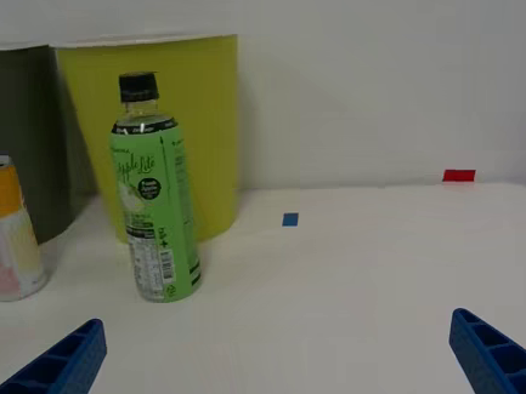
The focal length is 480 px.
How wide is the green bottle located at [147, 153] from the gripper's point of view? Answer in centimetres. approx. 6.0 centimeters
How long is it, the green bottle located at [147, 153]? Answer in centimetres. approx. 20.6 centimeters
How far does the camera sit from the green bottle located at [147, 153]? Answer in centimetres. approx. 38.9 centimeters
